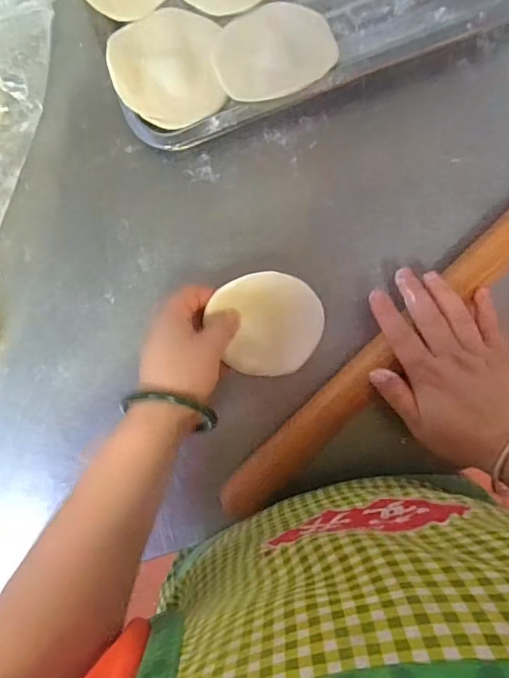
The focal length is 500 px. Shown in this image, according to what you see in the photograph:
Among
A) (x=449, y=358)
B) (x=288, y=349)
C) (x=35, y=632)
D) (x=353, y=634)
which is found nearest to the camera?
(x=353, y=634)

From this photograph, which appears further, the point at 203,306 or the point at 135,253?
the point at 135,253

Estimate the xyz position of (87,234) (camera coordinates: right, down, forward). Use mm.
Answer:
(-145, -90, 433)

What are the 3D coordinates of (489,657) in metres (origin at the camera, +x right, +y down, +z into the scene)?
(0.073, 0.099, 0.154)

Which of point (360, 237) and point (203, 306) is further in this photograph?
point (360, 237)

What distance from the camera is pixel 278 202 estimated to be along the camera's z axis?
43.5cm

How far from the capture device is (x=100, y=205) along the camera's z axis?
0.433m

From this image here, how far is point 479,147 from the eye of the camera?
43.3 centimetres

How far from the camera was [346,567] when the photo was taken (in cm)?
22.6

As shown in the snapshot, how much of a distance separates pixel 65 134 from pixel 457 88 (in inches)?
12.88

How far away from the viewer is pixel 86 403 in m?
0.431

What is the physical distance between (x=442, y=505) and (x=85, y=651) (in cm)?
22.3

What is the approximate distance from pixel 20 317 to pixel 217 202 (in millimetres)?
200

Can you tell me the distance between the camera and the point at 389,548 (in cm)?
22.7

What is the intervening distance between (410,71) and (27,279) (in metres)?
0.364

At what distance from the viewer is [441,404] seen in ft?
1.209

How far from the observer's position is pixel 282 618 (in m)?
0.194

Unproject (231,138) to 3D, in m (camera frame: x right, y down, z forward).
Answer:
(-0.020, -0.166, 0.431)

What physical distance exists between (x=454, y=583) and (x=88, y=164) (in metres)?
0.407

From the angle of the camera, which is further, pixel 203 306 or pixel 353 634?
pixel 203 306

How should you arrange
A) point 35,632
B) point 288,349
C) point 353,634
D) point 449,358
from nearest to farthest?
point 353,634, point 35,632, point 449,358, point 288,349

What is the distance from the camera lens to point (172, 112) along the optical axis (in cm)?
40.6

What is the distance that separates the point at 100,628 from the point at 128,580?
0.108 feet
